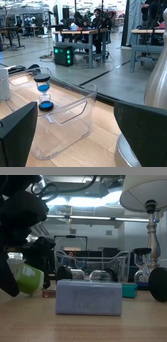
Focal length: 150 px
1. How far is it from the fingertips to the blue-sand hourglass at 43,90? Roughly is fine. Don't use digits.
Thirty-two centimetres
